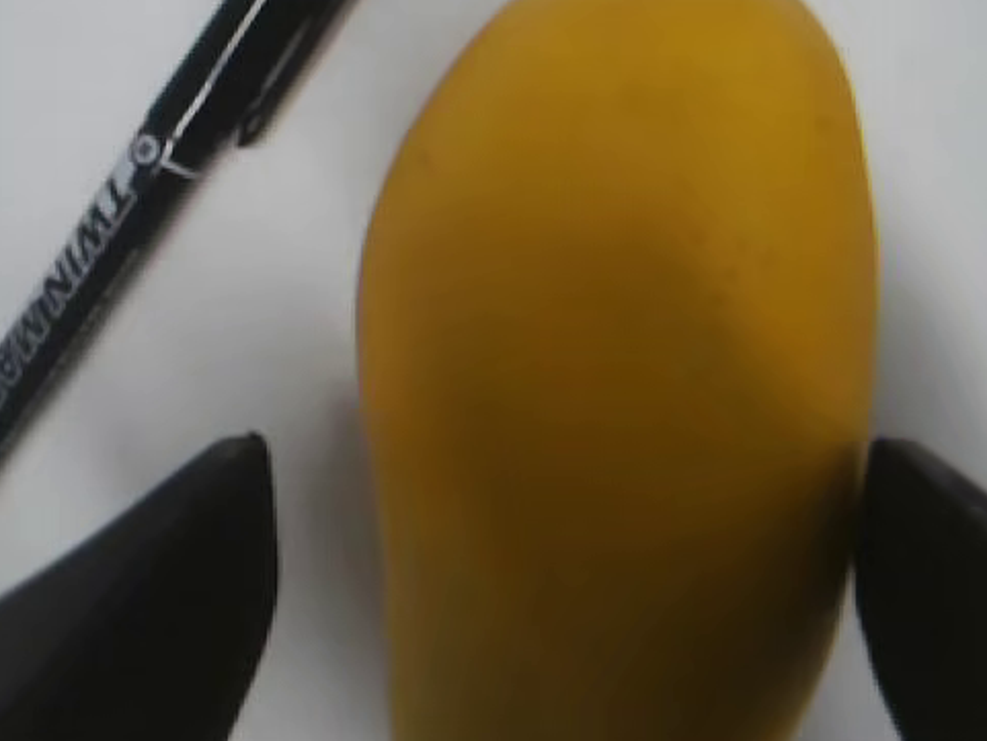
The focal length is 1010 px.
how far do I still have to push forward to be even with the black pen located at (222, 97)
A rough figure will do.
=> 5 cm
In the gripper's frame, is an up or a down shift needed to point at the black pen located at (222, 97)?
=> Up
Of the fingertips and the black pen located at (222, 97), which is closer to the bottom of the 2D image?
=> The fingertips
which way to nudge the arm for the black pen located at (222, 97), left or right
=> Left
